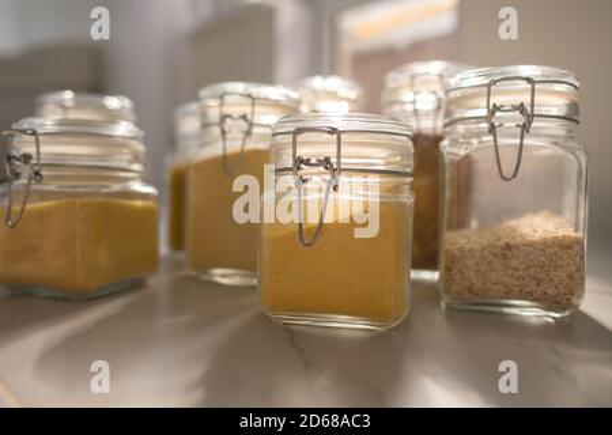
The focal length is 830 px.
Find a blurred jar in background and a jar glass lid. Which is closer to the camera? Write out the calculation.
Blurred jar in background: pixel (426, 121), depth ≈ 63.8 cm
Jar glass lid: pixel (79, 143), depth ≈ 56.3 cm
Compare the depths: 56.3 < 63.8
Closer: jar glass lid
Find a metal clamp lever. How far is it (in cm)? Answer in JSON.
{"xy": [303, 180], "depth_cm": 49.8}
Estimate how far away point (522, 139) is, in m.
0.520
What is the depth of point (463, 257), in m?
0.529
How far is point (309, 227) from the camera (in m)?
0.493
